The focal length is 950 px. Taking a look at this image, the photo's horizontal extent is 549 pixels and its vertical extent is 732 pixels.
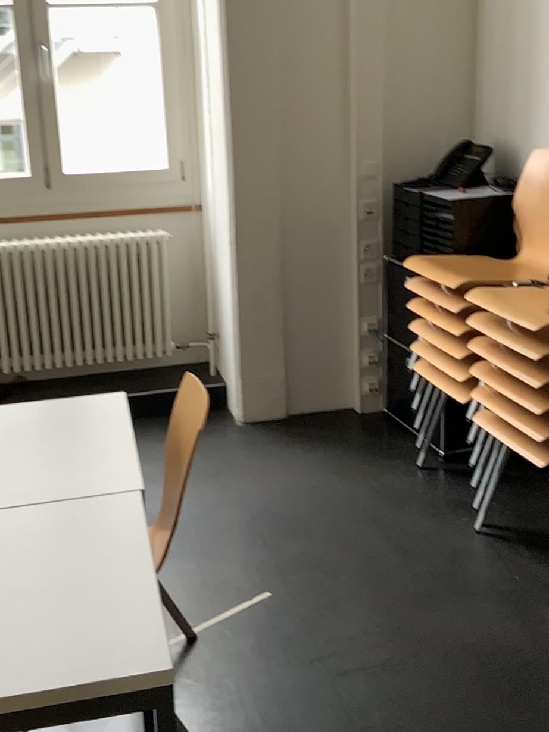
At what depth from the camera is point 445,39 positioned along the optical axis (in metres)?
3.96

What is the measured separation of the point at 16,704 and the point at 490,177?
288cm

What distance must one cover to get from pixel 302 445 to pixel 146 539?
7.11 feet

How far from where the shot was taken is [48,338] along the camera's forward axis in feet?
14.3

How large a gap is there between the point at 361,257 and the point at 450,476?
104 centimetres

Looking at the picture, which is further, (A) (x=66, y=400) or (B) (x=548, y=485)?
(B) (x=548, y=485)

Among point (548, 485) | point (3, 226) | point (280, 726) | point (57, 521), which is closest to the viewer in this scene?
point (57, 521)

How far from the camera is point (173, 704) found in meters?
2.46

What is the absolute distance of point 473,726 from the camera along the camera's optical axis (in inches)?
93.2

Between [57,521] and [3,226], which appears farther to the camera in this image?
[3,226]

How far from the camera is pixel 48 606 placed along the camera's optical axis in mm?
1595

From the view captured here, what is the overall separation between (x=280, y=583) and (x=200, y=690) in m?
0.55

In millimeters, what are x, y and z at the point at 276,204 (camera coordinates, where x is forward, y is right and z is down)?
(3974, 7, -683)

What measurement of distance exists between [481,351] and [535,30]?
4.35ft

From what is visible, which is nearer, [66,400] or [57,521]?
[57,521]

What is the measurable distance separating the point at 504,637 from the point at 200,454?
1.61 metres

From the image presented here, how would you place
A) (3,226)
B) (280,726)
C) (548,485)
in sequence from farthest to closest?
(3,226), (548,485), (280,726)

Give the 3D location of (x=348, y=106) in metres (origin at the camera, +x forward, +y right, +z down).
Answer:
(3.95, 0.31, -1.10)

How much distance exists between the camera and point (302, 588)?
9.74 feet

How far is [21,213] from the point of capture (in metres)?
4.28

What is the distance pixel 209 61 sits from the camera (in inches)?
160

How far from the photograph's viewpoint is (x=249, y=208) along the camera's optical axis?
155 inches

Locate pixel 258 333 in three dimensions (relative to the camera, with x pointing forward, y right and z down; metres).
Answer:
(4.11, -0.07, -0.14)
